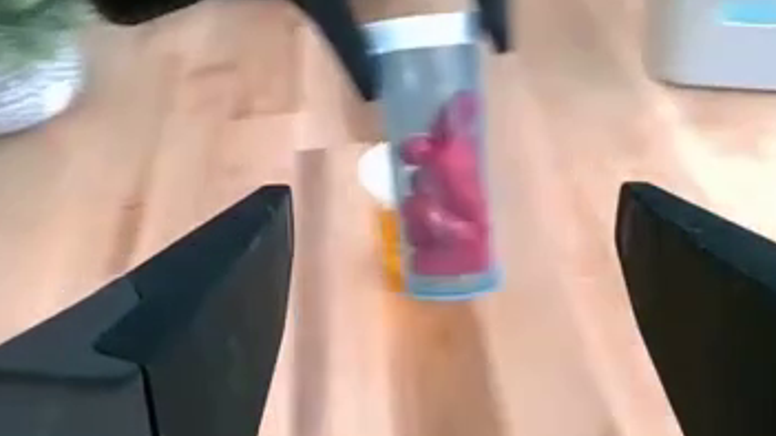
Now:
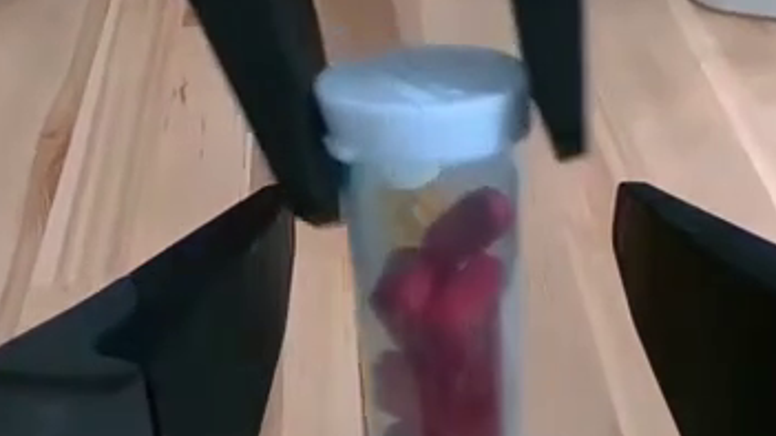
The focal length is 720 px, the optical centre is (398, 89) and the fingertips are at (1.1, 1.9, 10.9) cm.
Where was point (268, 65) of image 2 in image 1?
[345, 38]
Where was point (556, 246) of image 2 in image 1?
[550, 273]
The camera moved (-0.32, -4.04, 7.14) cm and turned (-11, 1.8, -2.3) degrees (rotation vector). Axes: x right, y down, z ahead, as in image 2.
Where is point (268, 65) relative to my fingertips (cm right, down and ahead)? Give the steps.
In image 1: (345, 38)
Lens distortion: small
Corrected for the turn = (345, 38) rotated by (11, -1.8, 2.3) degrees = (325, -108)
Shift in y = -108 - 65 = -173 px
Pixels from centre = -108 - 89 = -197 px
Depth = (focal length * move down - pixels from centre * move ahead) / shift = (720 * (-4.04) - (-197) * 7.14) / (-173) = (-2908.8 - (-1406.58)) / (-173) = -1502.22 / (-173) = 8.7 cm
Right of the camera = (x - centre x) * depth / focal length = (268 - 398) * 8.7 / 720 = -1.6 cm
Down from the camera = (y - centre y) * depth / focal length = (65 - 89) * 8.7 / 720 = -0.3 cm
From the fingertips = (right, down, depth) - fingertips = (-1.6, -0.3, 8.7) - (1.1, 1.9, 10.9) = (-2.7, -2.2, -2.2) cm
Between the fingers? no
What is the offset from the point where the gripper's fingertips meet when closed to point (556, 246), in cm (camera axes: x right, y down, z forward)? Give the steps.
In image 1: (550, 273)
Lens distortion: small
Corrected for the turn = (550, 273) rotated by (11, -1.8, 2.3) degrees = (518, 136)
Shift in y = 136 - 246 = -110 px
Pixels from centre = 136 - 89 = 47 px
Depth = (focal length * move down - pixels from centre * move ahead) / shift = (720 * (-4.04) - 47 * 7.14) / (-110) = (-2908.8 - 335.58) / (-110) = -3244.38 / (-110) = 29.5 cm
Right of the camera = (x - centre x) * depth / focal length = (556 - 398) * 29.5 / 720 = 6.5 cm
Down from the camera = (y - centre y) * depth / focal length = (246 - 89) * 29.5 / 720 = 6.4 cm
From the fingertips = (right, down, depth) - fingertips = (6.5, 6.4, 29.5) - (1.1, 1.9, 10.9) = (5.4, 4.5, 18.6) cm
Between the fingers? no
